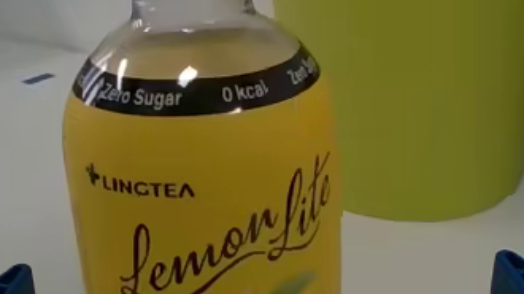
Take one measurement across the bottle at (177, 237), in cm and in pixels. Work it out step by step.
Real size ≈ 5.8 cm
Edges: (77, 245), (340, 225)
Size in the image = √((340 - 77)² + (245 - 225)²) = 264 px
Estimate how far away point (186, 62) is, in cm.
12.0
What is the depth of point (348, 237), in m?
0.366
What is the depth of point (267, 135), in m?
0.119
